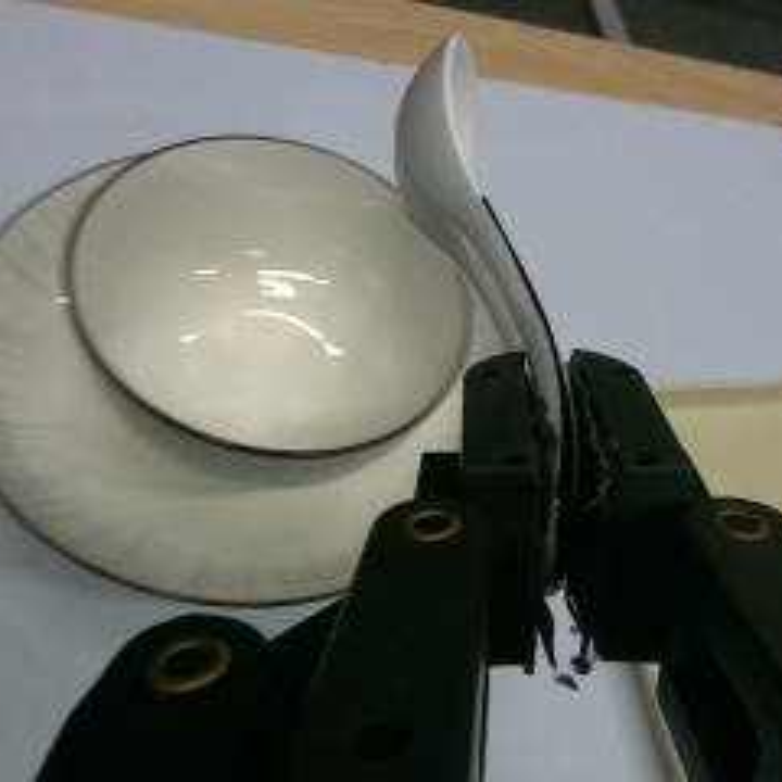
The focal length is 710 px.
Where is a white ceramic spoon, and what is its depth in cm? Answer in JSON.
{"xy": [467, 197], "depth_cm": 11.2}
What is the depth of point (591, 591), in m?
0.08
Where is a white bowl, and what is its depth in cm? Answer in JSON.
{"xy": [262, 294], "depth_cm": 25.7}
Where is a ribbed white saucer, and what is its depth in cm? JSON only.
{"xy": [34, 431], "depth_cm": 21.7}
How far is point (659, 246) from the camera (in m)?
0.39
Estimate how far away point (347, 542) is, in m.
0.23
